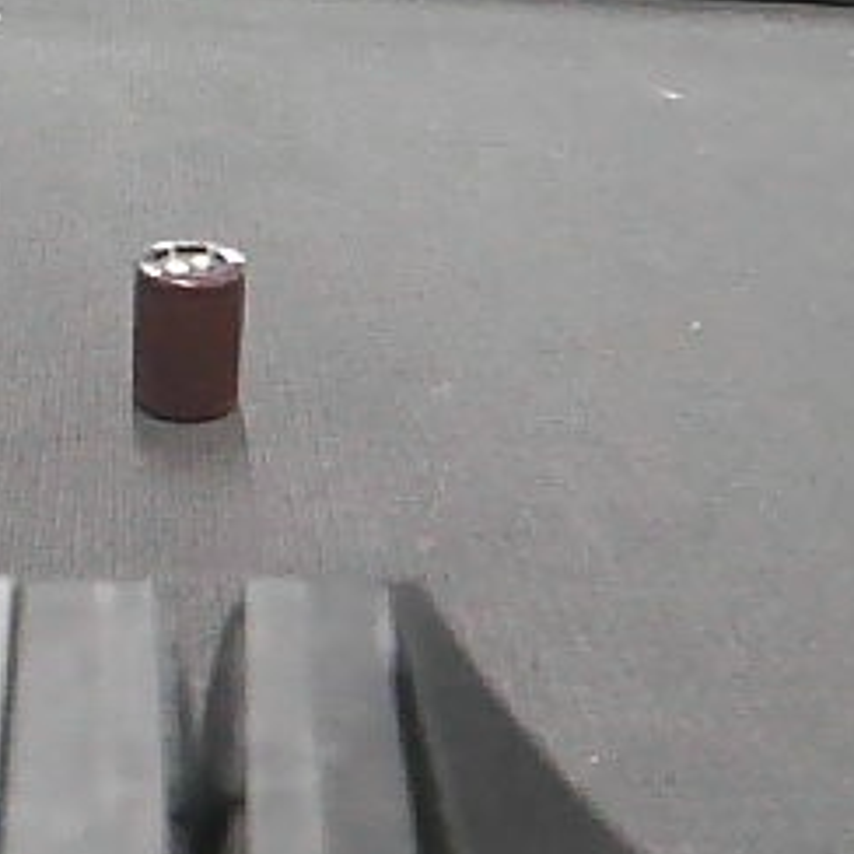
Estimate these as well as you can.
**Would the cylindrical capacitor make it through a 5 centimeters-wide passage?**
yes

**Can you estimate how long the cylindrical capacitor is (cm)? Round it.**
5 centimeters

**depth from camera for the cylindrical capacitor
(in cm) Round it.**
45 centimeters

